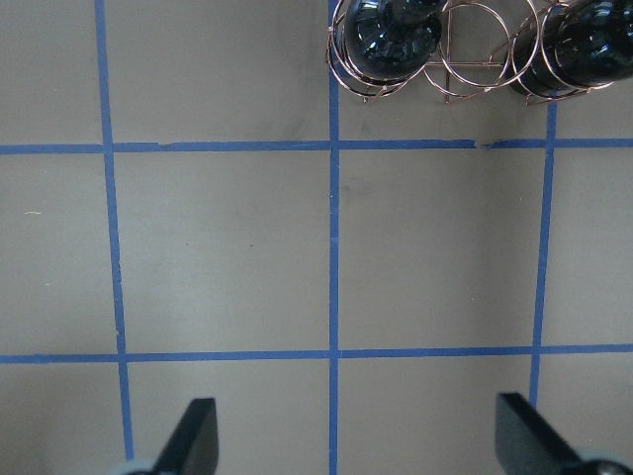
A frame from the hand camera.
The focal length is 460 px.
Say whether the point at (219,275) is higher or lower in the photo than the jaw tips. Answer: higher
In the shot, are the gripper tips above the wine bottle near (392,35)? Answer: no
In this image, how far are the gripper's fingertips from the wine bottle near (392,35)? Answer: 0.25 m
